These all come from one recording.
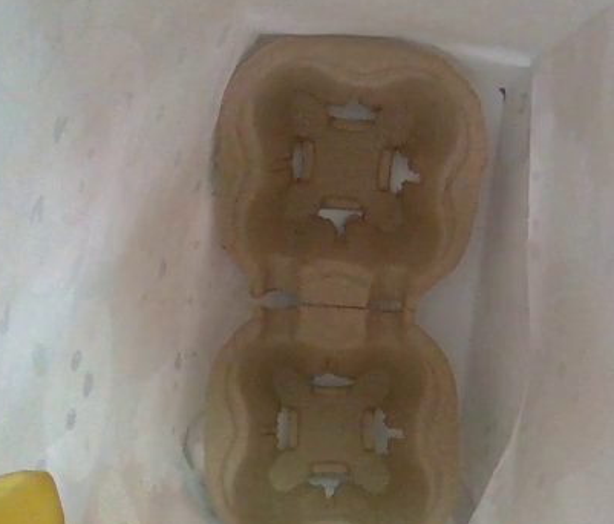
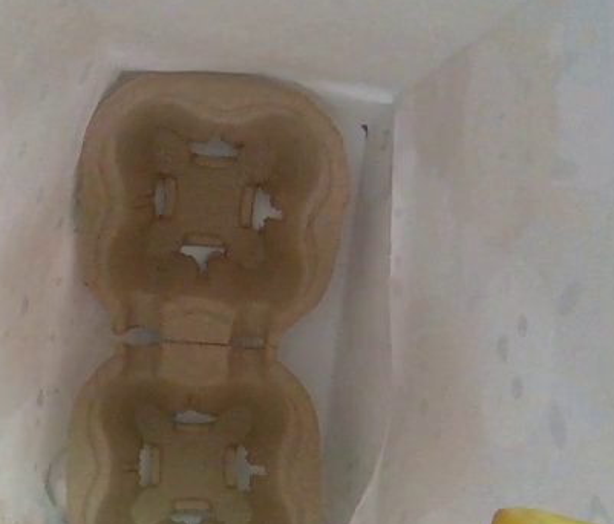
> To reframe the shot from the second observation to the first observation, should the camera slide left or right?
Left.
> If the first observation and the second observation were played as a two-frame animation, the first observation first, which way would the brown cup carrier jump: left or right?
Left.
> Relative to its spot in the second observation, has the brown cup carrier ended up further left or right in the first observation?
Right.
